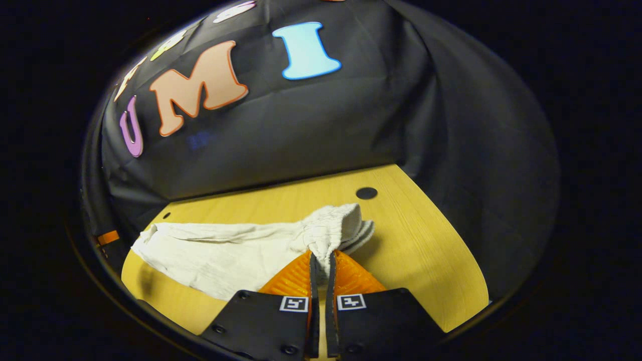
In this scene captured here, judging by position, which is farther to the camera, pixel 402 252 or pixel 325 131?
pixel 325 131

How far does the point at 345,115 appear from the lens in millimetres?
424

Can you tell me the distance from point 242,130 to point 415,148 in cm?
57.7

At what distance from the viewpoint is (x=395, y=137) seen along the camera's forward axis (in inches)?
18.50

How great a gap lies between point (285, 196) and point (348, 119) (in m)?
0.325

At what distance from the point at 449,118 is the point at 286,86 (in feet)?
1.822

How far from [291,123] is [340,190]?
0.263 metres

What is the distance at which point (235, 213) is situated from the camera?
0.449 m

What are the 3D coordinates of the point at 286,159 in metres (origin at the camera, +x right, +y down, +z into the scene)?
(-0.109, -0.093, 0.494)

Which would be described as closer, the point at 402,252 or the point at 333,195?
the point at 402,252

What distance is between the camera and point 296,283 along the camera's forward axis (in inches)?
3.25

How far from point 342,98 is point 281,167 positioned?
310mm

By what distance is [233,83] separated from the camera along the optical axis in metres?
0.348

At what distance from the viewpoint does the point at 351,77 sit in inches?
14.37

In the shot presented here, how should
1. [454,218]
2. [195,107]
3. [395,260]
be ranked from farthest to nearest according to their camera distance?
1. [454,218]
2. [195,107]
3. [395,260]

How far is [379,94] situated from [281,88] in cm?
28.8

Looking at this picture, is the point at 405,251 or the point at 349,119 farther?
the point at 349,119

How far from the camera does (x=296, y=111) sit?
0.416 m

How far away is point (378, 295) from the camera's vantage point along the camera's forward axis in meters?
0.061

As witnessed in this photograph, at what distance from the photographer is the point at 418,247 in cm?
23.7

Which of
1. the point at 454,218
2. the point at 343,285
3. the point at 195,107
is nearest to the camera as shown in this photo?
the point at 343,285

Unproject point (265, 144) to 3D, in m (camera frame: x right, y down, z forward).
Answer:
(-0.171, -0.142, 0.462)

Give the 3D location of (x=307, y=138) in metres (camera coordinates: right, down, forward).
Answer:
(-0.041, -0.158, 0.459)
